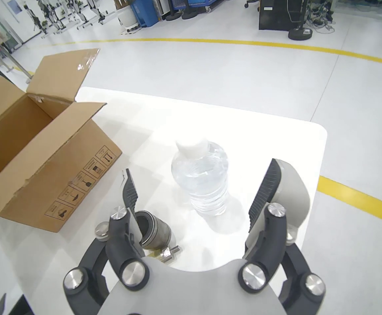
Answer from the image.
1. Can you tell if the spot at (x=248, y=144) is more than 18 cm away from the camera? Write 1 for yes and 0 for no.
1
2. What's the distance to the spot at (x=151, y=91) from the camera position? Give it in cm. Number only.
170
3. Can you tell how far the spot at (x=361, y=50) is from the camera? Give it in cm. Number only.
139
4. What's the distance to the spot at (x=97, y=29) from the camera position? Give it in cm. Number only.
361
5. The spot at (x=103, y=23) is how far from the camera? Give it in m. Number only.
3.83
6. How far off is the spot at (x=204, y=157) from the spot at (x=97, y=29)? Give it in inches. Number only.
198
